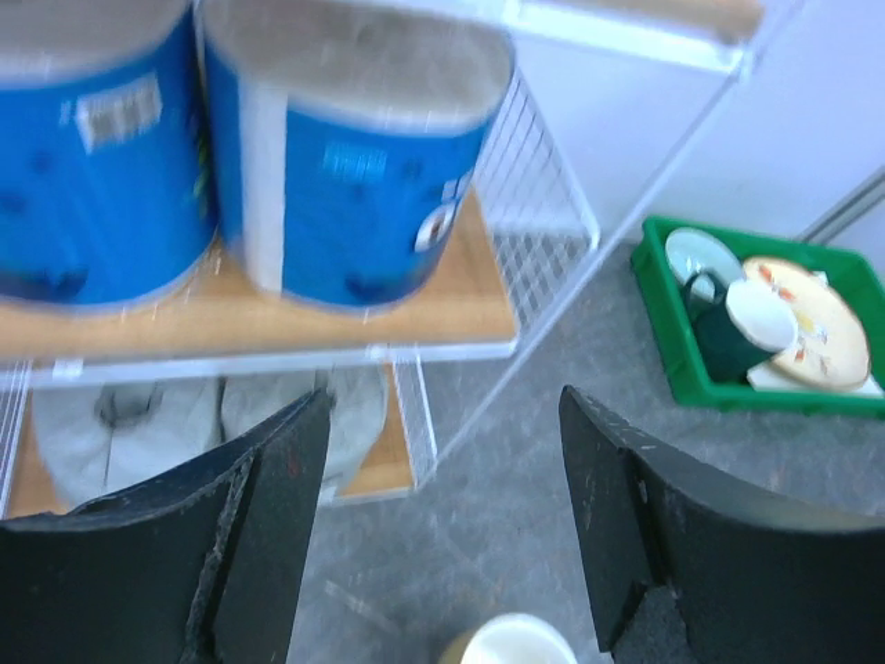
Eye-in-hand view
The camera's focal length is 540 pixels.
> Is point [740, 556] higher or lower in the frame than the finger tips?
Point [740, 556] is lower in the frame.
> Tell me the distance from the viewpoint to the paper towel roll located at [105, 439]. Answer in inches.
The camera is separated from the paper towel roll located at [105, 439] by 12.1 inches.
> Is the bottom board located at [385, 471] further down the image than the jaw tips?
Yes.
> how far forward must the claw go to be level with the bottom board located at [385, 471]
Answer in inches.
Along the tool axis, the bottom board located at [385, 471] sits beyond the tool tip by 4.8 inches.
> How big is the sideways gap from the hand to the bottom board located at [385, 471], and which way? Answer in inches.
For the fingers to line up with the bottom board located at [385, 471], the hand should shift 2.1 inches left.
